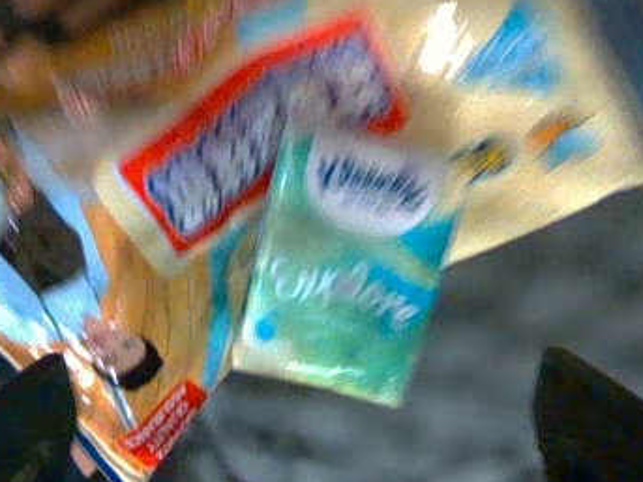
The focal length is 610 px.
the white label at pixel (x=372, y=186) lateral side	Right.
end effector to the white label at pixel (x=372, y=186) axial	0.073 m.
